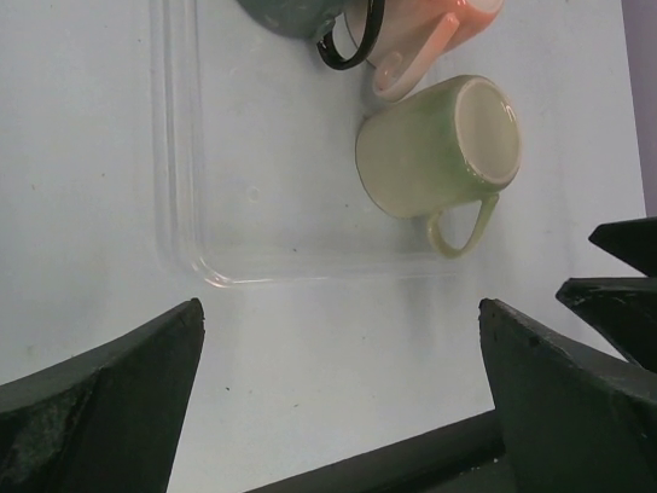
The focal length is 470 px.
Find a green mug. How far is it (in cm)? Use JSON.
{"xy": [437, 143], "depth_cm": 29.7}
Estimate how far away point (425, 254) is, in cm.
38.8
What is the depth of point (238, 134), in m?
0.30
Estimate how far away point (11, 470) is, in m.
0.07
